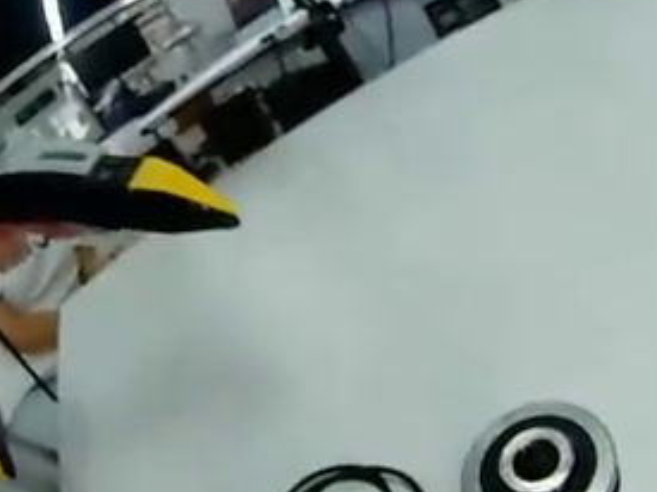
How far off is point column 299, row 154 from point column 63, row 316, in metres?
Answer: Approximately 0.283 metres
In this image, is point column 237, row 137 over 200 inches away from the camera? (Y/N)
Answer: N
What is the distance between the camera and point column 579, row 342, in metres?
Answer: Approximately 0.158 metres
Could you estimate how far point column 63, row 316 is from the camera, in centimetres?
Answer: Approximately 44.7 centimetres
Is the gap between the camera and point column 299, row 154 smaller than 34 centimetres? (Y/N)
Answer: N
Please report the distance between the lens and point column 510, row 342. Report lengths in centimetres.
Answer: Approximately 17.5 centimetres
